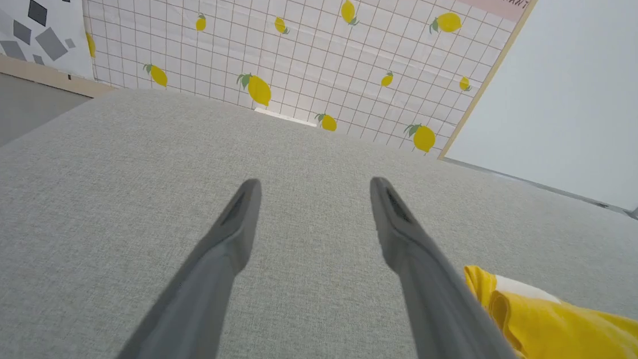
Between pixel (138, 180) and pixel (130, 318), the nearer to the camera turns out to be pixel (130, 318).
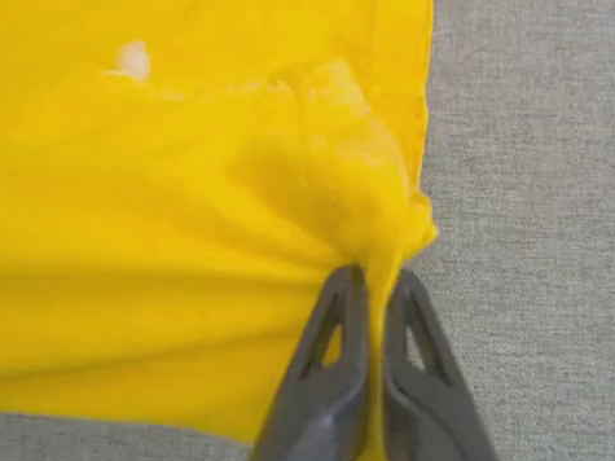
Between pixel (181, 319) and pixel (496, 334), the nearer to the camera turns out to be pixel (181, 319).
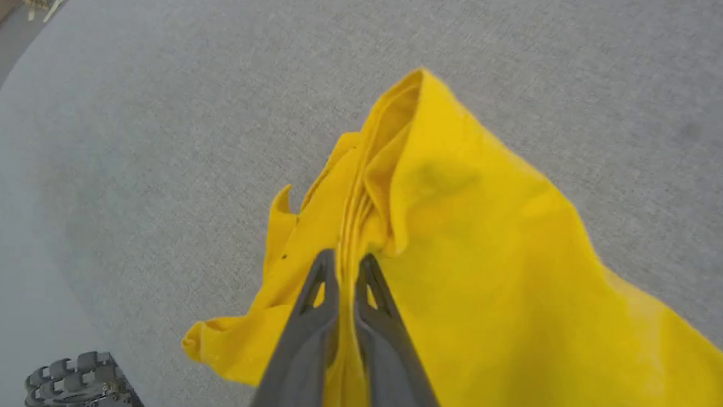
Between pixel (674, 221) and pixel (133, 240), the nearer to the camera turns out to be pixel (674, 221).
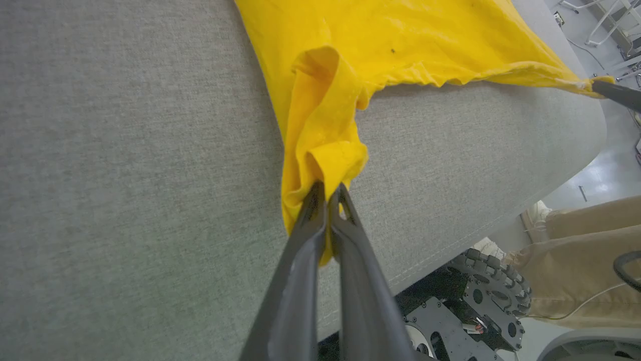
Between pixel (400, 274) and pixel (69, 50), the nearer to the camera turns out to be pixel (69, 50).
